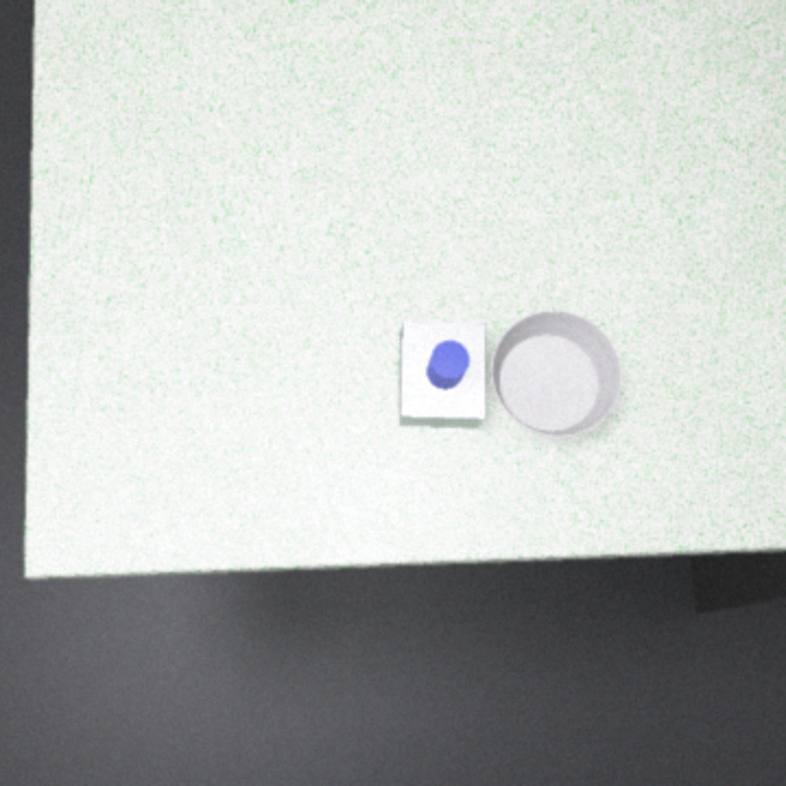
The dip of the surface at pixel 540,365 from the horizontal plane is 0°.
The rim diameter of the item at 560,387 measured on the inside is 116 mm.
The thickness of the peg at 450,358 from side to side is 34 mm.
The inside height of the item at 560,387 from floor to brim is 36 mm.
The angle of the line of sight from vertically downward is 14°.
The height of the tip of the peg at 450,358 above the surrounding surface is 44 mm.
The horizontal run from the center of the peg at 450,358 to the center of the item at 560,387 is 102 mm.
